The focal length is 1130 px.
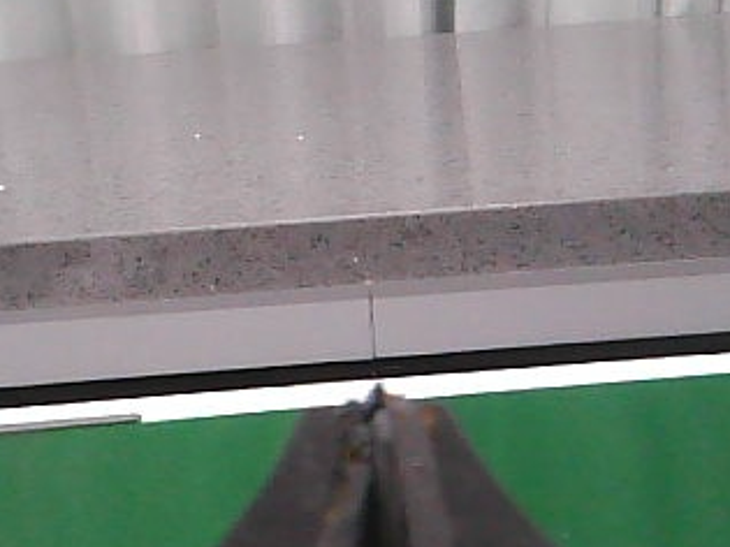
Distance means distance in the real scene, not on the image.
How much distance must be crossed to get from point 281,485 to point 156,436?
352 mm

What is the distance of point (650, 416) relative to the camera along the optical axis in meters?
0.43

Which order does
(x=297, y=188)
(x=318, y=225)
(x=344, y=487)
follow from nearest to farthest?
(x=344, y=487), (x=318, y=225), (x=297, y=188)

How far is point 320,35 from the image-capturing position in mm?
1044

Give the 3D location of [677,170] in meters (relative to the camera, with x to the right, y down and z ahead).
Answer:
(0.175, -0.058, 0.633)

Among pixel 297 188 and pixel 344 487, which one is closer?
pixel 344 487

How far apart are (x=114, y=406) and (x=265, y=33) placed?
0.52 metres

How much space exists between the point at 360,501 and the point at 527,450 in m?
0.32

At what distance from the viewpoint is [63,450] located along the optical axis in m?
0.44

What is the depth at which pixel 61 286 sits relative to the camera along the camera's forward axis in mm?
609

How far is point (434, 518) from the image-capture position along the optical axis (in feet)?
0.30

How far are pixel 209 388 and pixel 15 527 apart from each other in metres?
0.25

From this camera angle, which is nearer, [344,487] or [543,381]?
[344,487]

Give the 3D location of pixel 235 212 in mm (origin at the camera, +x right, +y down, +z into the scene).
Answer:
(-71, -33, 617)

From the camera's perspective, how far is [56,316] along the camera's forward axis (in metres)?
0.62

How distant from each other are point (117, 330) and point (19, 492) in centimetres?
21.8

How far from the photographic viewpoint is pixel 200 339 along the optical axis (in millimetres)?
629

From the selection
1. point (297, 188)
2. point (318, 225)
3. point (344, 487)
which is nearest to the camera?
point (344, 487)

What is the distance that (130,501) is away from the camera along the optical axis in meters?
0.40

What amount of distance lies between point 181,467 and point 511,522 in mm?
343

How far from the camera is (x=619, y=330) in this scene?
0.64 metres

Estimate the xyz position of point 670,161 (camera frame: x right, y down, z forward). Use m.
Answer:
(0.176, -0.065, 0.653)
